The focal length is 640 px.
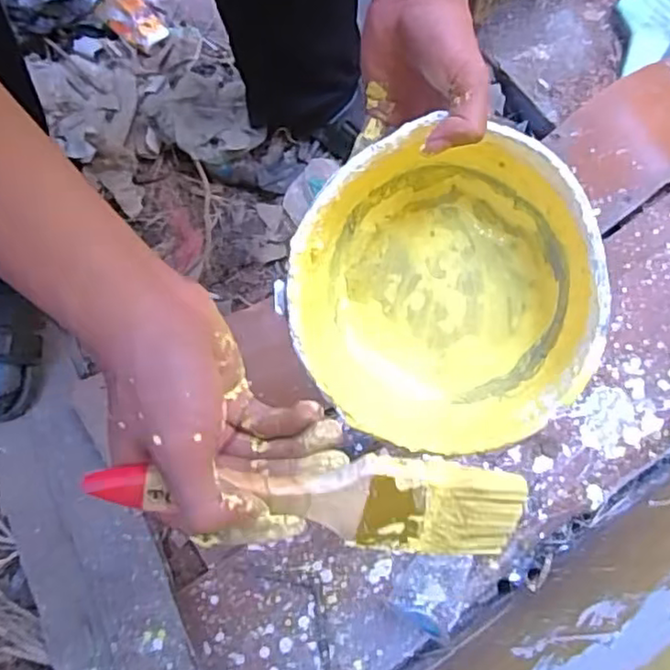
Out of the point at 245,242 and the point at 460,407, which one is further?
the point at 245,242

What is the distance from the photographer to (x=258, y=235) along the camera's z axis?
0.805 meters

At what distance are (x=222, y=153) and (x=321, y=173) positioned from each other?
0.431 ft

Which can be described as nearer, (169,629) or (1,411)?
(169,629)

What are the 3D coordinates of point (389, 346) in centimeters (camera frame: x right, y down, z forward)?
(3.9, 0.8, 45.5)

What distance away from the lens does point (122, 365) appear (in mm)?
256

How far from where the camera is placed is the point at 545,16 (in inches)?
35.14

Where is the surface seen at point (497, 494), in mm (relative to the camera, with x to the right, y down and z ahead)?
(71, 69, 281)

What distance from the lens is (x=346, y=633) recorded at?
67.8 centimetres

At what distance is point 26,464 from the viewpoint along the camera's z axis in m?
0.702

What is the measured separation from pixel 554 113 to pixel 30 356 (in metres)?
0.719

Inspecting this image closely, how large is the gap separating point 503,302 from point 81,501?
486 mm

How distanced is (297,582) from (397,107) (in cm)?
49.3

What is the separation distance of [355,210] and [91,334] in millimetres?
235

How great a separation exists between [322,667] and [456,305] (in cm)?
43.4

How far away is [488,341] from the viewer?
0.444 m

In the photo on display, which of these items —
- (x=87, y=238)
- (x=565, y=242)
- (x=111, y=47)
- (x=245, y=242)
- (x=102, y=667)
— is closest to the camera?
(x=87, y=238)

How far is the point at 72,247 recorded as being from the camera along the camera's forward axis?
26.2 centimetres

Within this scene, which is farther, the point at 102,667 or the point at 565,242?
the point at 102,667

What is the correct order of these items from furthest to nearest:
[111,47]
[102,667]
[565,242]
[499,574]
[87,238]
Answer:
1. [111,47]
2. [499,574]
3. [102,667]
4. [565,242]
5. [87,238]

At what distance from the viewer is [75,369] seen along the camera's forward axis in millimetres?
728

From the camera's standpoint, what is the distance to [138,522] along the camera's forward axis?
667mm

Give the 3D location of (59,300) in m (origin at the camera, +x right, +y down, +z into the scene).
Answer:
(-0.108, -0.014, 0.257)
